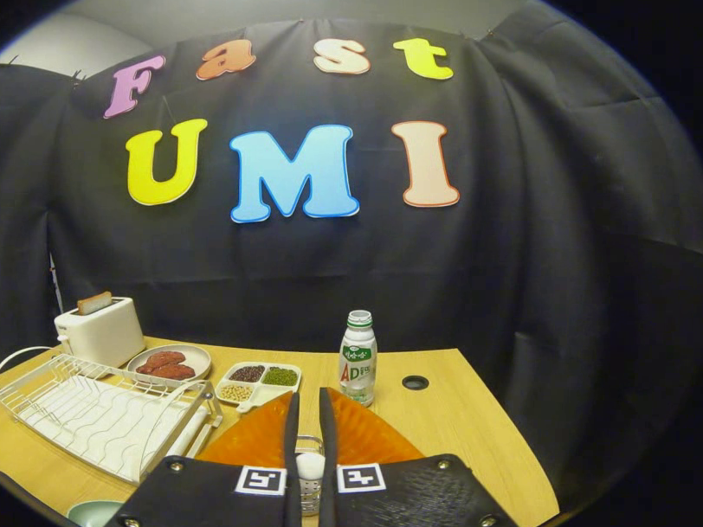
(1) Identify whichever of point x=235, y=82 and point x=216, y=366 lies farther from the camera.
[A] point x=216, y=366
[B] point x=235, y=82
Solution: [B]
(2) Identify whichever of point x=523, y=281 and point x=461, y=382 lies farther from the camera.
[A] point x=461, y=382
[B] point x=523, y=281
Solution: [B]
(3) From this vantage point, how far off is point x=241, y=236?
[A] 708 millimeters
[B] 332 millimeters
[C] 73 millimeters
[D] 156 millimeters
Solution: [A]
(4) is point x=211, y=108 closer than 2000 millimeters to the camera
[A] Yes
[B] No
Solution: [A]
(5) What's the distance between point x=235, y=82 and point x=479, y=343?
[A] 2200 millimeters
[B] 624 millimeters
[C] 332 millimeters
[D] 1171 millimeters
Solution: [D]
